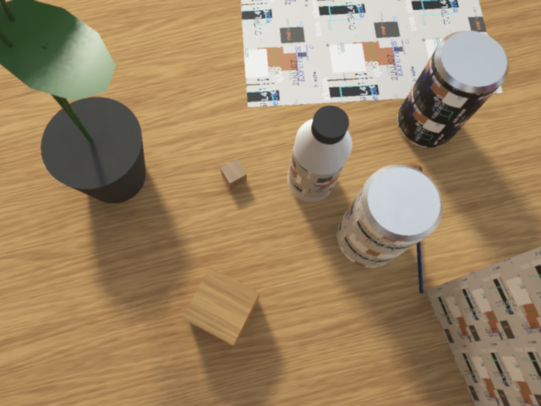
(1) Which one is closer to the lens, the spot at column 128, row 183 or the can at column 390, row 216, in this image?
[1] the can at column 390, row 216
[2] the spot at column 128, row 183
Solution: [1] the can at column 390, row 216
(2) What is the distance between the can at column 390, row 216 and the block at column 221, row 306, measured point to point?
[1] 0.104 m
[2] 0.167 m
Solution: [2] 0.167 m
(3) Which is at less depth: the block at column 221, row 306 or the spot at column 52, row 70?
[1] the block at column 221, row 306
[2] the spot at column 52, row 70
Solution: [2] the spot at column 52, row 70
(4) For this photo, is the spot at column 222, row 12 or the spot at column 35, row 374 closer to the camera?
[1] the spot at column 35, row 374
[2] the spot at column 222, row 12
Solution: [1] the spot at column 35, row 374
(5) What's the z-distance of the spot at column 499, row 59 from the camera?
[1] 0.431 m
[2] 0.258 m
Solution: [1] 0.431 m
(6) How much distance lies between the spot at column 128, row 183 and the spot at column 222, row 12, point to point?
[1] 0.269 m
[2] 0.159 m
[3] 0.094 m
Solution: [1] 0.269 m
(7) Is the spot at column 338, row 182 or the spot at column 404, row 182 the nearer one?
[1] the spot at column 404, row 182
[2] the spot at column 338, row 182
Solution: [1] the spot at column 404, row 182
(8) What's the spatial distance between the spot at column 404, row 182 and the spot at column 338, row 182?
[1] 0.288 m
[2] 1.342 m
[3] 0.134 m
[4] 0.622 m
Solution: [3] 0.134 m
